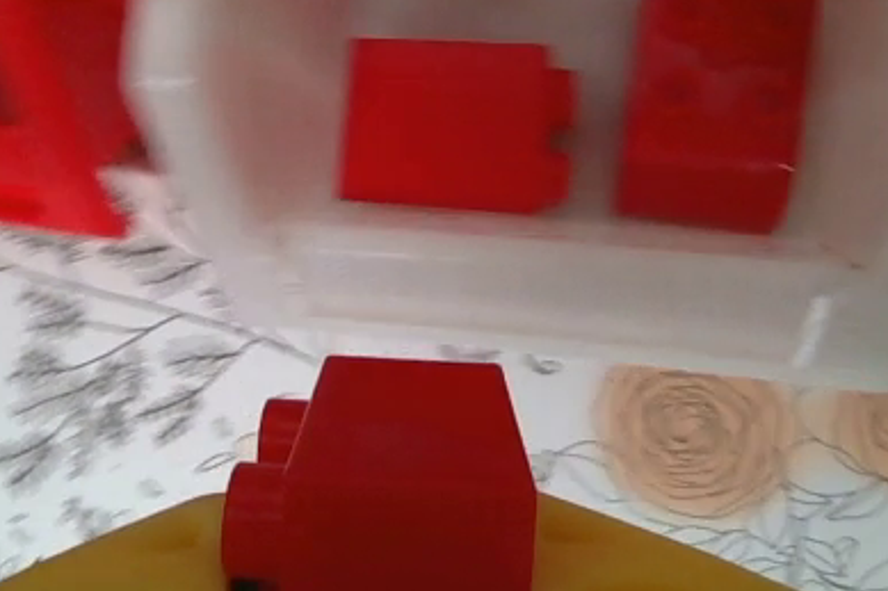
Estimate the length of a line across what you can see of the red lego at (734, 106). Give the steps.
Actual size ≈ 3.1 cm
Endpoints: (632, 92), (801, 116)
Size in the image = √((801 - 632)² + (116 - 92)²) = 171 px
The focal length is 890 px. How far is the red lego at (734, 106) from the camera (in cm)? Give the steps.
Depth = focal length · actual size / size in the image = 890 · 3.1 / 171 = 16.1 cm
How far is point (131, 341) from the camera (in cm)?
21.6
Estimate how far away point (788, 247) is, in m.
0.15
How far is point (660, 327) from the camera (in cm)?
15.4
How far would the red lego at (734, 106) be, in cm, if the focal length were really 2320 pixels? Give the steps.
Depth = focal length · actual size / size in the image = 2320 · 3.1 / 171 = 42.1 cm
